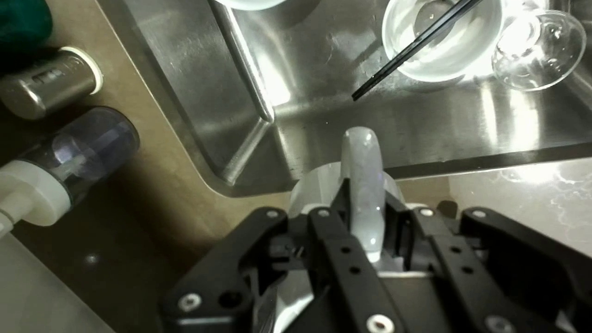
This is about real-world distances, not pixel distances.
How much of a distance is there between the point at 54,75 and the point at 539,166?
0.404 meters

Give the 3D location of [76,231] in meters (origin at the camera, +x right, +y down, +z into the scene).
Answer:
(-0.242, 0.071, 0.370)

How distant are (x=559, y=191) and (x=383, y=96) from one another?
23.2 cm

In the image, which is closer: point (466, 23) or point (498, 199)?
point (498, 199)

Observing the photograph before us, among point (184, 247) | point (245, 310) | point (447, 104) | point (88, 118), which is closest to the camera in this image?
point (245, 310)

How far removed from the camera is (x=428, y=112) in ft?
1.448

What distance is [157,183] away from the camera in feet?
1.310

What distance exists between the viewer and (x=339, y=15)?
0.417m

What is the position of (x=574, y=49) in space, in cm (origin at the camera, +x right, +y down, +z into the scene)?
(26.1, -11.2, 32.1)

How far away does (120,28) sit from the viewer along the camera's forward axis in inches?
11.88

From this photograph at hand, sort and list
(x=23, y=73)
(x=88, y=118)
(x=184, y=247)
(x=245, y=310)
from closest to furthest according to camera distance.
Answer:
(x=245, y=310) → (x=23, y=73) → (x=88, y=118) → (x=184, y=247)

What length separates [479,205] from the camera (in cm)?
30.5

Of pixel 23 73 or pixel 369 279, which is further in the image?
pixel 23 73

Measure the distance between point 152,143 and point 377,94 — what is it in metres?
0.287

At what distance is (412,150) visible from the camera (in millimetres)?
443

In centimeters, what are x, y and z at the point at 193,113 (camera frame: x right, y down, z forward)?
(-11.7, -6.0, 37.6)

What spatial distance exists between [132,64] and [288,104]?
0.234 meters

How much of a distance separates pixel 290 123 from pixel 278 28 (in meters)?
0.133

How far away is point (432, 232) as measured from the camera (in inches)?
4.36

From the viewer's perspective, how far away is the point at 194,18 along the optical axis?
39.9cm

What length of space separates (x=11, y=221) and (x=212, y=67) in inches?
10.12

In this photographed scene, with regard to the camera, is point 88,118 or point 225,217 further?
point 225,217

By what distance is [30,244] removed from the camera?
0.332 m
